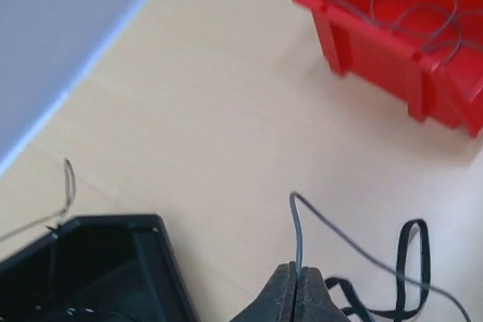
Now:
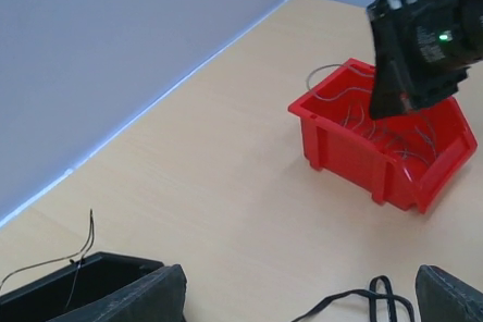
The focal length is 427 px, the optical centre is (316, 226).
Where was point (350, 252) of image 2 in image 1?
[379, 190]
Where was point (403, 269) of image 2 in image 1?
[446, 209]
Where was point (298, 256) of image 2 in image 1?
[315, 195]
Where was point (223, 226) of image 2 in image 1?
[229, 159]
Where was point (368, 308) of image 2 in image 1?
[397, 264]
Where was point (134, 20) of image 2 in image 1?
out of view
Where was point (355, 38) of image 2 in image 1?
out of view
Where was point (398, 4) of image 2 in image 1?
out of view
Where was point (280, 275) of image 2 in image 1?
[293, 221]
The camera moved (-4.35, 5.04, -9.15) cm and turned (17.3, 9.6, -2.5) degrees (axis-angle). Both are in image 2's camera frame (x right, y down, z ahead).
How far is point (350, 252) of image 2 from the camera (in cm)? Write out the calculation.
In image 1: (379, 190)
Lens distortion: small
With the camera's turn undone = (379, 190) rotated by (-17.3, -9.6, 2.5) degrees = (306, 322)
Parallax in y = 322 - 252 = 70 px
Pixels from centre = 322 - 226 = 96 px
Depth = (focal length * move down - pixels from centre * move ahead) / parallax = (427 * 5.04 - 96 * (-9.15)) / 70 = (2152.08 - (-878.4)) / 70 = 3030.48 / 70 = 43.3 cm
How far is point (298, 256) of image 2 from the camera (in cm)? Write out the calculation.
In image 1: (315, 195)
Lens distortion: small
With the camera's turn undone = (315, 195) rotated by (-17.3, -9.6, 2.5) degrees = (240, 325)
Parallax in y = 325 - 256 = 69 px
Pixels from centre = 325 - 226 = 99 px
Depth = (focal length * move down - pixels from centre * move ahead) / parallax = (427 * 5.04 - 99 * (-9.15)) / 69 = (2152.08 - (-905.85)) / 69 = 3057.93 / 69 = 44.3 cm
